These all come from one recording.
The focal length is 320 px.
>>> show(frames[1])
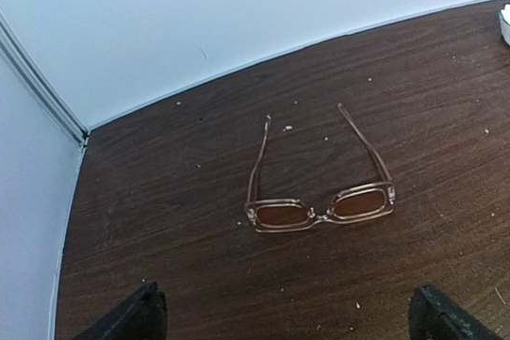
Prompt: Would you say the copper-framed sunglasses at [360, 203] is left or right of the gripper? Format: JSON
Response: {"result": "right"}

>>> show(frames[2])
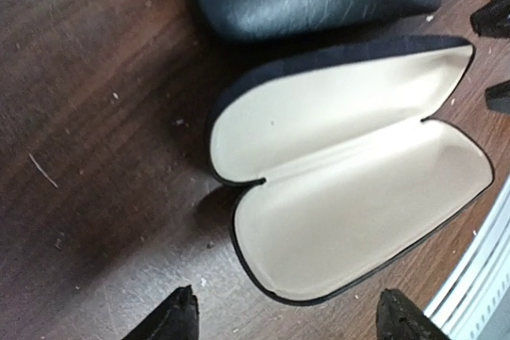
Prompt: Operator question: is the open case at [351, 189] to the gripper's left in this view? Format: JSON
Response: {"result": false}

